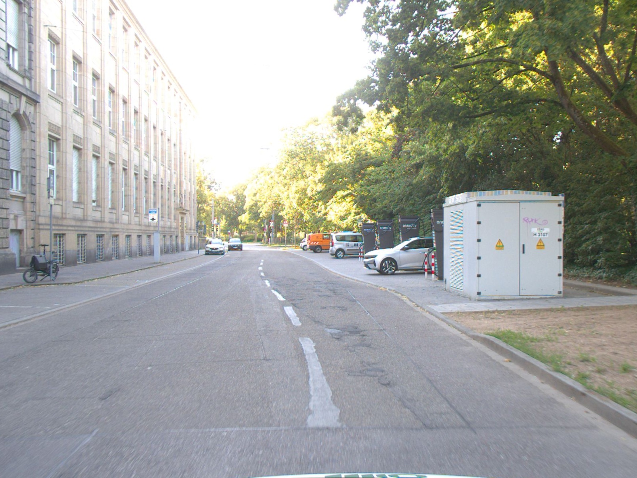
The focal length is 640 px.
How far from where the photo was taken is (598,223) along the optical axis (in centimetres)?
1899

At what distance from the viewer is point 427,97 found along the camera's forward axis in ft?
67.3

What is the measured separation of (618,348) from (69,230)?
89.8ft

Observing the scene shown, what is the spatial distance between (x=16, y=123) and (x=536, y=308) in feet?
71.2

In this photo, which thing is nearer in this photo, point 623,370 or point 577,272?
point 623,370

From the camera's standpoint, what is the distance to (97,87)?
36780 millimetres

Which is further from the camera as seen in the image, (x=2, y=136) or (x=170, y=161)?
(x=170, y=161)

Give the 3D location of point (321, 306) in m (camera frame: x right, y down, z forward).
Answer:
(0.07, 1.41, 14.02)

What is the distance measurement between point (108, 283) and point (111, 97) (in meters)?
20.9

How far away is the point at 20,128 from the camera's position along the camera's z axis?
2636cm

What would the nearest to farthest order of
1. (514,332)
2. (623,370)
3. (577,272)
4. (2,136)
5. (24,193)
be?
1. (623,370)
2. (514,332)
3. (577,272)
4. (2,136)
5. (24,193)

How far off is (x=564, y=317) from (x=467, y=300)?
3.35 meters

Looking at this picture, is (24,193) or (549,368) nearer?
(549,368)

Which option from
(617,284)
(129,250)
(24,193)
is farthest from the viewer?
(129,250)

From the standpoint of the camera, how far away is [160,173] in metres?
53.9

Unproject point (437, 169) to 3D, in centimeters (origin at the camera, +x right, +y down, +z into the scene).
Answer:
(539, -297, 2886)

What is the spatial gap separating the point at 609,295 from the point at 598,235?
5.01 m

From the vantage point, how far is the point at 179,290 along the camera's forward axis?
19.4 metres

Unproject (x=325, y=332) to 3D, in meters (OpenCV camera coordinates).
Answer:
(0.10, 1.42, 10.25)

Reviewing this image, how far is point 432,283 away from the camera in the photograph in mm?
20172

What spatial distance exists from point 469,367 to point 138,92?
43.1 m

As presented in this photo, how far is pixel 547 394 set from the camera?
627 centimetres

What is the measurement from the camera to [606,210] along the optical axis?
19.7m
